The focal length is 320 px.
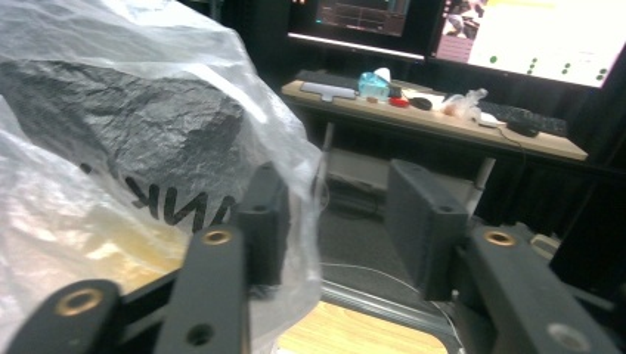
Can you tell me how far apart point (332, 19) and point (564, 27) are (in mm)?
827

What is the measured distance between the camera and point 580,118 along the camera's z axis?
1273mm

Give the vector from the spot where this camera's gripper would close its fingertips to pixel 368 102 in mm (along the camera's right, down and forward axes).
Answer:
(188, -271, 1004)

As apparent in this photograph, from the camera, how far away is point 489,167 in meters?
1.407

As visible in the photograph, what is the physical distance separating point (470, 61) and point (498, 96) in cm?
20.5

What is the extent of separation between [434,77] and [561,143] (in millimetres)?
558

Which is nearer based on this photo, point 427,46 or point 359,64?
point 427,46

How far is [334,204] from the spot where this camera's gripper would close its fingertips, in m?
1.773

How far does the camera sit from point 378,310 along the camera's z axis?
1267 millimetres

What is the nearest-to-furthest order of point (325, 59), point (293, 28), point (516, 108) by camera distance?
point (516, 108), point (293, 28), point (325, 59)

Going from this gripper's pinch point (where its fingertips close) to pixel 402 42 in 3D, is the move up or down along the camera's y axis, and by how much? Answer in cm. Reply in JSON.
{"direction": "up", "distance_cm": 56.9}

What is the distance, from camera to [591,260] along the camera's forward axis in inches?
39.78

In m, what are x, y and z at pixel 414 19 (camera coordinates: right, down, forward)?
(0.409, -0.632, 1.273)

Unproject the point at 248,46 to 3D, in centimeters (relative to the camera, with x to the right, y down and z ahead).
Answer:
(-35.8, -74.8, 181.7)

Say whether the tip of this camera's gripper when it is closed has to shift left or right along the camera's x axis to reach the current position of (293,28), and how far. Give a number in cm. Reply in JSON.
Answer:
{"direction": "left", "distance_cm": 9.0}

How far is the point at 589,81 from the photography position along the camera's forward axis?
3.593 feet

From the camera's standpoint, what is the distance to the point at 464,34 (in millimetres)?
1227

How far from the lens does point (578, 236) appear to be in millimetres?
1002

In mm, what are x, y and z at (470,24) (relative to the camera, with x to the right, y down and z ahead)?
(602, -584, 1207)

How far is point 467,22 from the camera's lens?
1209 mm

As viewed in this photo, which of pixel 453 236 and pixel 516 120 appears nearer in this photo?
pixel 453 236

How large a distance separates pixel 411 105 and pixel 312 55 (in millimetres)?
688

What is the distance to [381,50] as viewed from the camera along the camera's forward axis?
134.6 cm

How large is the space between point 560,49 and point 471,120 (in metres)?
0.402

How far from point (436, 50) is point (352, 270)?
99.8cm

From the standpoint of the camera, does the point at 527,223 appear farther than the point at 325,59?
Yes

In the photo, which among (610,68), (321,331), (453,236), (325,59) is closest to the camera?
(453,236)
